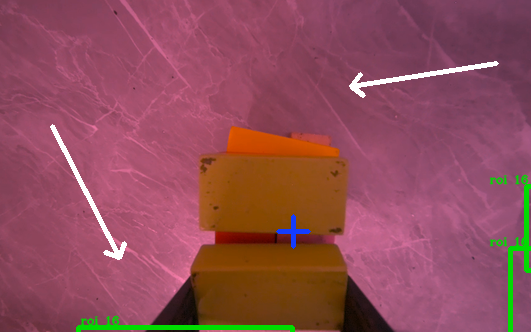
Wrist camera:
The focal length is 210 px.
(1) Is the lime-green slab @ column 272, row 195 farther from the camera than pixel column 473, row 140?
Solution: no
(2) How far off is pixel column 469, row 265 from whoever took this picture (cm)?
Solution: 14.7
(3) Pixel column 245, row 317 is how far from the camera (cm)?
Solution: 8.3
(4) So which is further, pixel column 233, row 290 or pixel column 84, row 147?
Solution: pixel column 84, row 147
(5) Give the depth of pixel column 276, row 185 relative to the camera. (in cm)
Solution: 8.5
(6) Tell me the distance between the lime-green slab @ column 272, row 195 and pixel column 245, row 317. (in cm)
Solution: 4.6
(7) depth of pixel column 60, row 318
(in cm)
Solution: 16.1
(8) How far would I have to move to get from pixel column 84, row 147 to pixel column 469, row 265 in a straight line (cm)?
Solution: 28.1
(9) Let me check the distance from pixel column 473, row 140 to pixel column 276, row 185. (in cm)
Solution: 14.8
